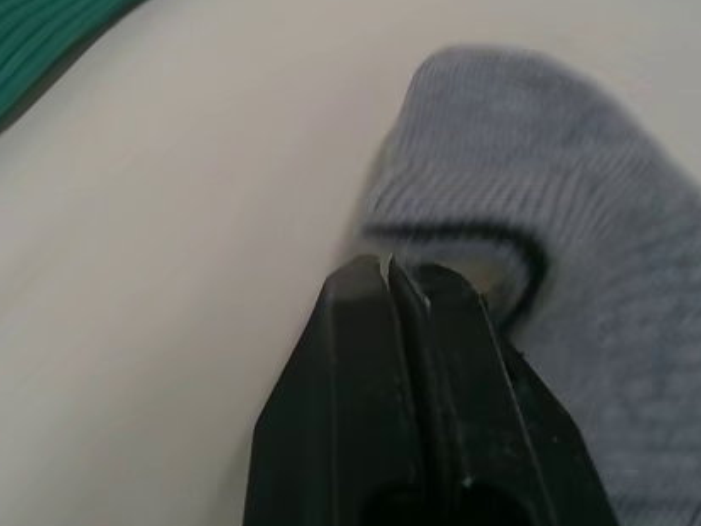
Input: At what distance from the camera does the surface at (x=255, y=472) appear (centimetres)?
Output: Looks like 6.0 centimetres.
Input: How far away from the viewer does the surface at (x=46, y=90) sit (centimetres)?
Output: 15.2 centimetres from the camera.
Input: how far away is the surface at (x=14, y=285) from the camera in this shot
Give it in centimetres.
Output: About 12.6 centimetres from the camera.
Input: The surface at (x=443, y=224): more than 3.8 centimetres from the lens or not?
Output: yes
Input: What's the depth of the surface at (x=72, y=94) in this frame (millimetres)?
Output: Around 152 millimetres.
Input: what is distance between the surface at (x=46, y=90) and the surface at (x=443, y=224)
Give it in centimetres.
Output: I'd say 10.9 centimetres.
